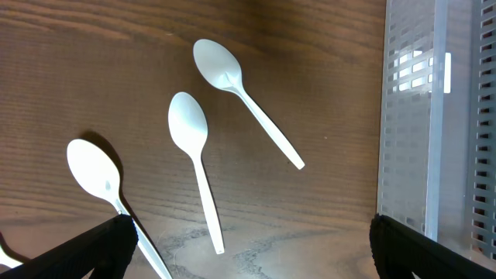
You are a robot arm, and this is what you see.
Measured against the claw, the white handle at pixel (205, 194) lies left.
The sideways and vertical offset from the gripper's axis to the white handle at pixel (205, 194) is 4.5 cm to the left and 9.0 cm down.
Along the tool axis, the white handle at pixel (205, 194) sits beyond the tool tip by 13.6 cm.
